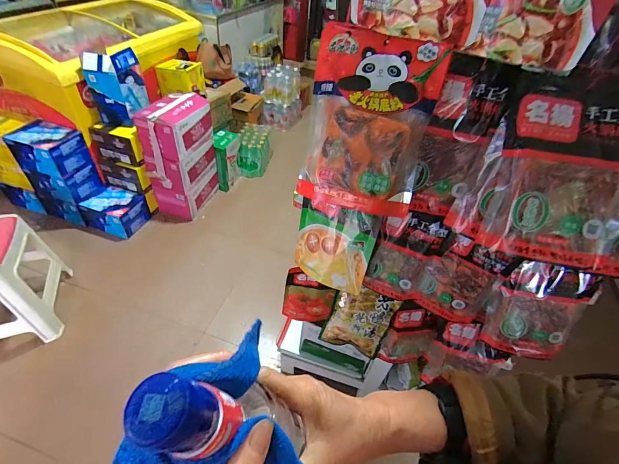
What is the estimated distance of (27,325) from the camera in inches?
49.84

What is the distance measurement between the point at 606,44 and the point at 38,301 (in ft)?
5.880

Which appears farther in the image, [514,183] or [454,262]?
[454,262]

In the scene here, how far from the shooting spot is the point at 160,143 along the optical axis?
1630 mm

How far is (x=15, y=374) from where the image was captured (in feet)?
4.017

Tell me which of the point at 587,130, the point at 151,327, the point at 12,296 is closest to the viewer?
the point at 587,130

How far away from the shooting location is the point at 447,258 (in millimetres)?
683

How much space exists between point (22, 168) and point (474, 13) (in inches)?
80.94

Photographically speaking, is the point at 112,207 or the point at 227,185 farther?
the point at 227,185

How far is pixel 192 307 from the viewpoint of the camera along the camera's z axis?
5.129ft

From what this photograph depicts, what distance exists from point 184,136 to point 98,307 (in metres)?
0.888

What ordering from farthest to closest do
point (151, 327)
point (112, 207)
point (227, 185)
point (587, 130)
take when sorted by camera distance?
point (227, 185), point (112, 207), point (151, 327), point (587, 130)

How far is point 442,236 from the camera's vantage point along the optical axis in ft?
2.087

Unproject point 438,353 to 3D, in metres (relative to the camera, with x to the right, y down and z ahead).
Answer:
(0.333, 0.313, 0.847)

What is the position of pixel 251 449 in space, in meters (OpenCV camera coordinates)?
(-0.033, 0.124, 0.188)

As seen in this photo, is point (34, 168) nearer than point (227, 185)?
Yes

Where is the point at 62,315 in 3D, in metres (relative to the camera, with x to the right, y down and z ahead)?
(-1.046, 0.354, 1.389)

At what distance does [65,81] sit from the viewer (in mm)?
1505

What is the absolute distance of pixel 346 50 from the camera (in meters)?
0.482

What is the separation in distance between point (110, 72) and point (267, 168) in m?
1.039

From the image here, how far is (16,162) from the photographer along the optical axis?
1.641 metres

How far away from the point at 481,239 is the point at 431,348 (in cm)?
49.8

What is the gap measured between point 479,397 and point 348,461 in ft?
0.449
